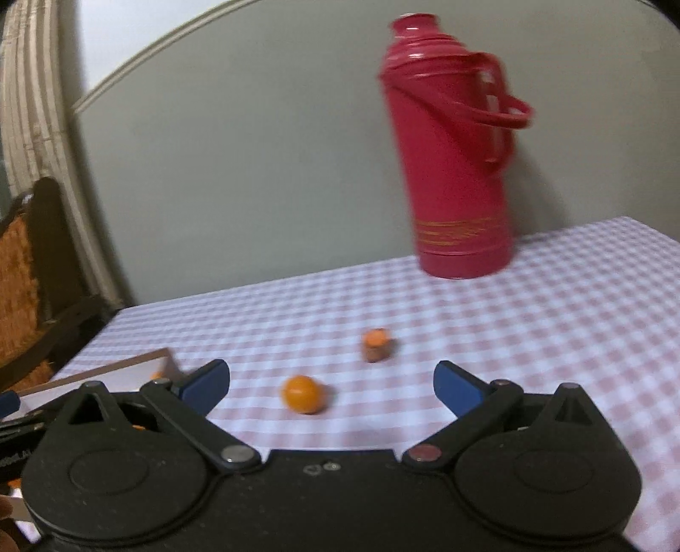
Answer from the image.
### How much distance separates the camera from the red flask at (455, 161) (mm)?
336 mm

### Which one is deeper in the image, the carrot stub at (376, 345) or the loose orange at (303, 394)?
the carrot stub

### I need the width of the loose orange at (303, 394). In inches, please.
1.4 in

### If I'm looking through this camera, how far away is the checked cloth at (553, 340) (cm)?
24.0 cm

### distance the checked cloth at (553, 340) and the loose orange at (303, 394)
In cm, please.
23.1 cm

